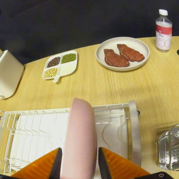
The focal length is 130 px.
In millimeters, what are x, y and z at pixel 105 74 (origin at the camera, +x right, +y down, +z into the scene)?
(51, -57, 409)

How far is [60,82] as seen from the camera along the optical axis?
1.451ft

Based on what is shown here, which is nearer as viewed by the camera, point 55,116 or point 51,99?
point 55,116

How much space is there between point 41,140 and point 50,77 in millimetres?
258

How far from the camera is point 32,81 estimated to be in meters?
0.498

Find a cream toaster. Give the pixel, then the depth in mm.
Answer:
(2, 75), 420 mm

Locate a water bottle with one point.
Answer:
(163, 30)

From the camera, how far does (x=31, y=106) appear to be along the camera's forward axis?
409 mm

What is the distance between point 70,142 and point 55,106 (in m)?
0.287

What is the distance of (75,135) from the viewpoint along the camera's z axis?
11.2 cm

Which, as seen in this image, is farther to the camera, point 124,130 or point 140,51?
point 140,51

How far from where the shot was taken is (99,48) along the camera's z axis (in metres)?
0.466

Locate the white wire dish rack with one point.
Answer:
(29,135)

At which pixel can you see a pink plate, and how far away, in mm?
(79,139), 109 mm

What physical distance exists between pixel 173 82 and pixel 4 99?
2.162 ft

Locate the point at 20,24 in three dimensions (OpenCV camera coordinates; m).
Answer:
(-0.335, -0.385, 0.494)

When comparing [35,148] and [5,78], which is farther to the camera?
[5,78]

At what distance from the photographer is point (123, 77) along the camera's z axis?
378 millimetres

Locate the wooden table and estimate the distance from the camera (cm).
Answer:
(169, 85), 31.4 cm

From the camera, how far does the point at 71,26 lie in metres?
0.517

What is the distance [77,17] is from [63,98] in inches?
16.06

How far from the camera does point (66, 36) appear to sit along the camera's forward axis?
1.867ft
